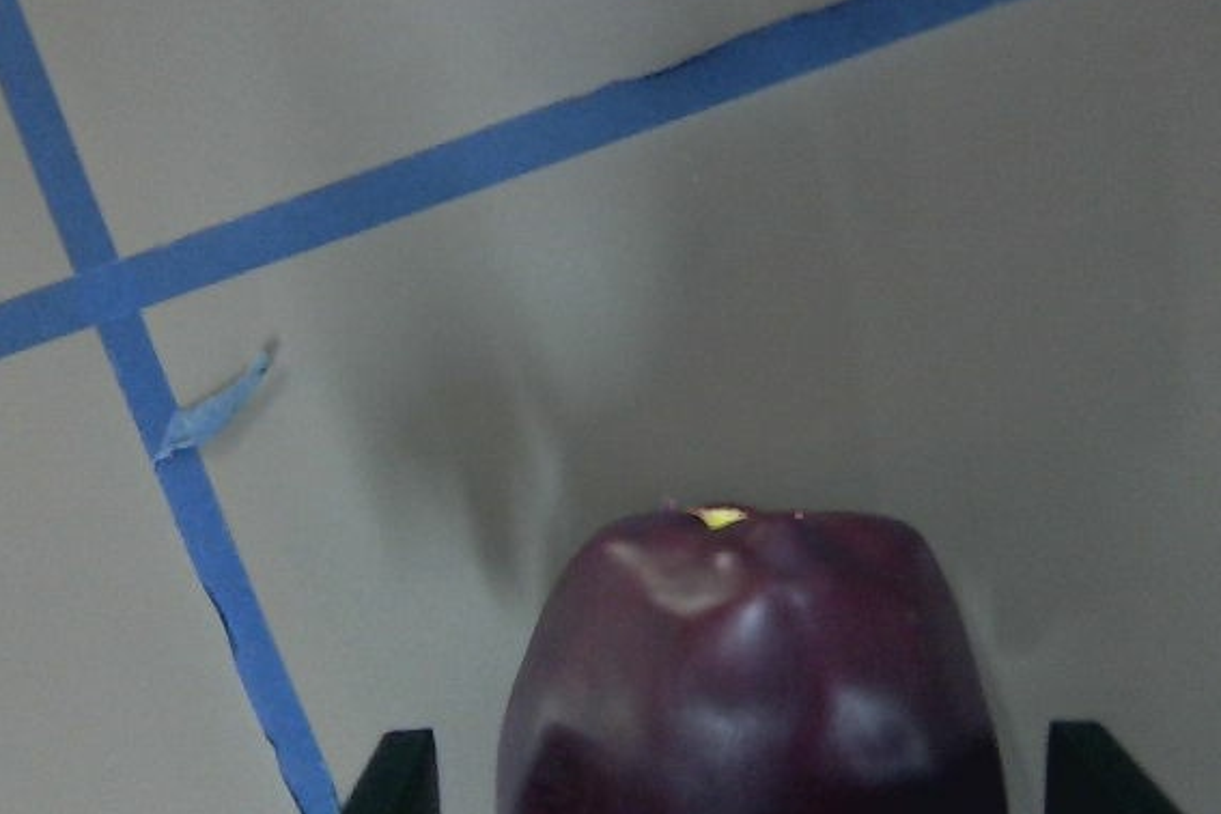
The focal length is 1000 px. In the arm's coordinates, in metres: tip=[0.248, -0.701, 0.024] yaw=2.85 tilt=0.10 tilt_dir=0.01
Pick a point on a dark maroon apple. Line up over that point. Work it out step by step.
Dark maroon apple: at (750, 709)
Spot straight below the gripper: (735, 747)
Offset right in the picture ≈ 0.003 m
Offset up in the picture ≈ 0.014 m
Picture right, in the arm's axes = (cos(yaw), sin(yaw)) = (cos(2.85), sin(2.85)) = (-0.958, 0.287)
Picture up, in the arm's axes = (-sin(yaw), cos(yaw)) = (-0.287, -0.958)
Move = offset right × picture right + offset up × picture up = 0.003 × (-0.958, 0.287) + 0.014 × (-0.287, -0.958) = (-0.007, -0.013) m
Goal = tip + move = (0.248, -0.701) + (-0.007, -0.013) = (0.241, -0.714) m
Length of the move = √((-0.007)² + (-0.013)²) = 0.015 m
Lined up to begin with (within 0.02 m)? 0.015 < 0.02, so yes
